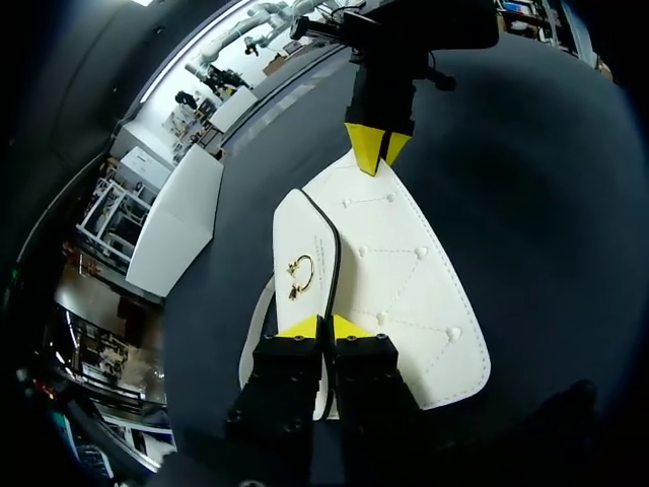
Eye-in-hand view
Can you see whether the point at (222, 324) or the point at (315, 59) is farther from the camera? The point at (315, 59).
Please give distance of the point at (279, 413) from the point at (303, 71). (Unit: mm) About 1325 mm.
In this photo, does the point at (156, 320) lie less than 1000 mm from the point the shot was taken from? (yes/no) No.
